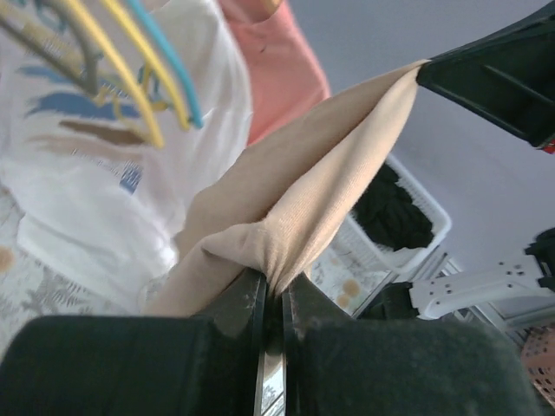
depth from camera for pixel <421, 178>
[centimeters]
Answer:
around 84.3 cm
Under 100 cm from the camera, pixel <476, 204>? Return a boolean.
Answer:
true
whats closer to the camera pixel <301, 233> or pixel <448, 178>
Answer:
pixel <301, 233>
